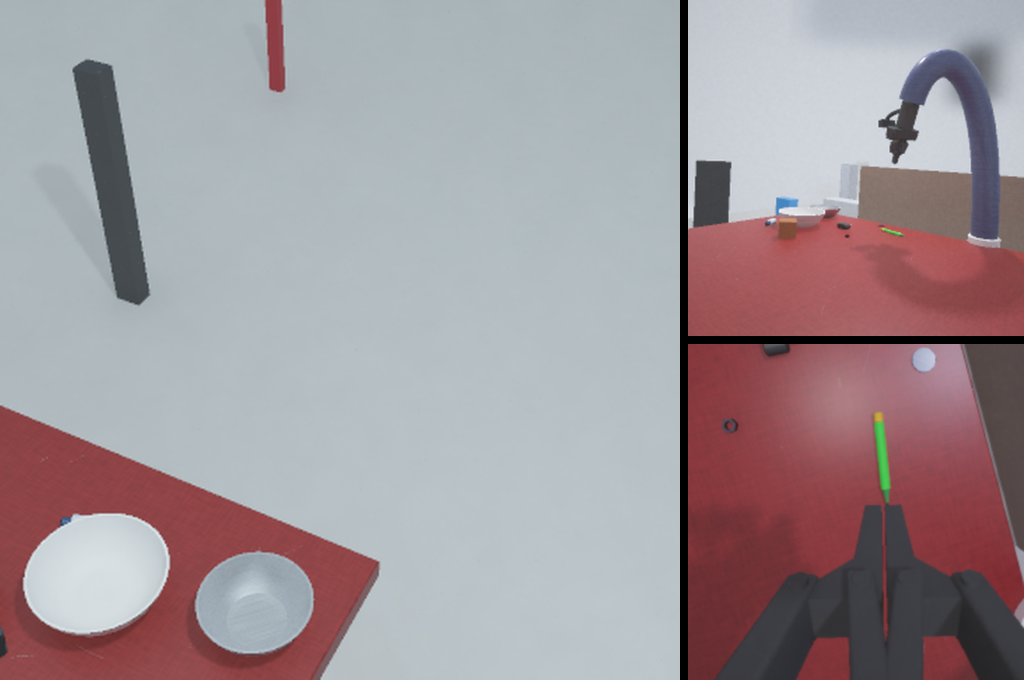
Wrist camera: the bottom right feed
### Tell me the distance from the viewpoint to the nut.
Roughly 320 millimetres from the viewpoint.

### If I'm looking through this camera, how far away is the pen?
About 325 millimetres.

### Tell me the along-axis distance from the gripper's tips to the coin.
Roughly 244 millimetres.

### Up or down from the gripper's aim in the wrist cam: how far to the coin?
Approximately 19 millimetres up.

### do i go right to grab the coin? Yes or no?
yes

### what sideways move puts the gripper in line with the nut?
It's 154 millimetres to the left.

